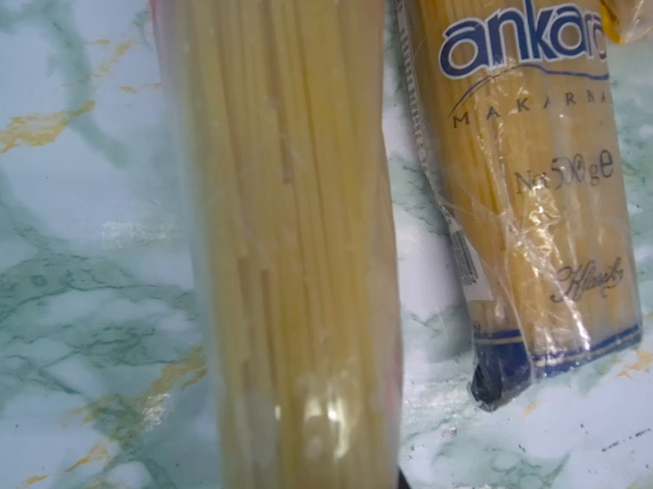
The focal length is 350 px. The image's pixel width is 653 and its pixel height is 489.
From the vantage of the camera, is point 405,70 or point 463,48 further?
point 405,70

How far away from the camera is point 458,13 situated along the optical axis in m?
0.121

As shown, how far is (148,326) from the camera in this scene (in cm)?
13.2

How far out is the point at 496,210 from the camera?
125mm

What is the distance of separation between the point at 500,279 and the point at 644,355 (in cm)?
10.8

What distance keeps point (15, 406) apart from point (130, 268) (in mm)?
61

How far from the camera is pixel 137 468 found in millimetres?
132

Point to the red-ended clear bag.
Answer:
(295,225)

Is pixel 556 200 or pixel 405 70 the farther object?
pixel 405 70

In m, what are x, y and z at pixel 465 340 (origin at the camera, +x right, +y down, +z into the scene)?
(0.061, 0.039, 0.157)

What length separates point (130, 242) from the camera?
130 mm

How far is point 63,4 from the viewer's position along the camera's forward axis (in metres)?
0.123

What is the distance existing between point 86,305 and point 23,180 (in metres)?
0.047

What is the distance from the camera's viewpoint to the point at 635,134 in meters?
0.170

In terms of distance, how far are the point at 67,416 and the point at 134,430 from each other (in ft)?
0.079

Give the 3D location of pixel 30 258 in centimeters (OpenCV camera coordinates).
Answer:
(-10.7, 0.5, 12.4)

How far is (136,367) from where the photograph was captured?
131 mm
